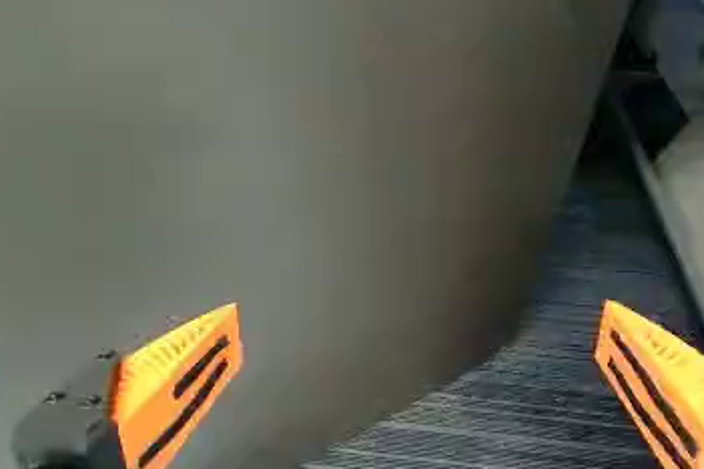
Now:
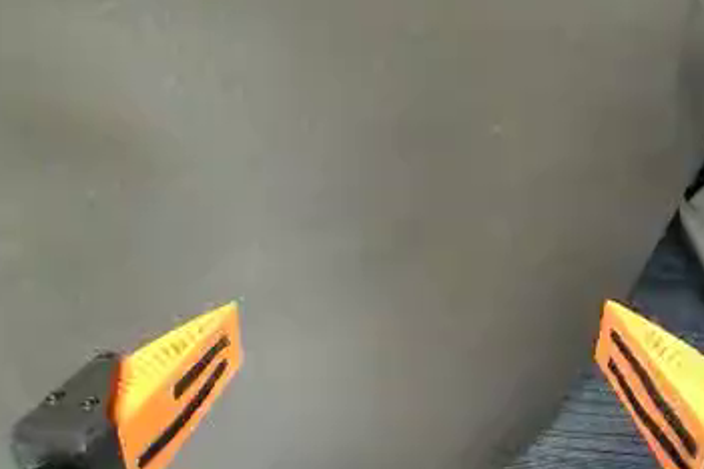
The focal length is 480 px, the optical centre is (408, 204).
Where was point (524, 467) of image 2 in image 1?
[486, 367]
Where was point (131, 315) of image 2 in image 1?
[184, 114]
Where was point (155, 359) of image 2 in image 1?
on the gripper
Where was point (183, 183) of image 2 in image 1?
[220, 19]
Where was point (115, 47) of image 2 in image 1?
out of view
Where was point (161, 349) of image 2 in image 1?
on the gripper
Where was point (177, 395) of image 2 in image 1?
on the gripper
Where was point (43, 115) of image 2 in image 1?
out of view
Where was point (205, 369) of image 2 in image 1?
on the gripper
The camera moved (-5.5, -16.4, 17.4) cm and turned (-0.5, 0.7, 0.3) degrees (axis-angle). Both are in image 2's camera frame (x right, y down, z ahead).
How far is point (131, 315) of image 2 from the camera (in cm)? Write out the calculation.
Match in image 1: (184, 114)
Lens distortion: small
With the camera's turn undone = (184, 114) rotated by (0.5, -0.7, -0.3) degrees = (176, 110)
Disparity in y = 110 - 315 = -205 px
Pixels from centre = 110 - 204 = -94 px
Depth = (focal length · move down - pixels from centre · move ahead) / disparity = (480 · (-16.4) - (-94) · 17.4) / (-205) = (-7872 - (-1635.6)) / (-205) = -6236.4 / (-205) = 30.4 cm
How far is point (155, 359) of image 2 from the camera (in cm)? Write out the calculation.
Match in image 1: it moves with the camera, so can't triangulate
Depth ≈ 14.0 cm
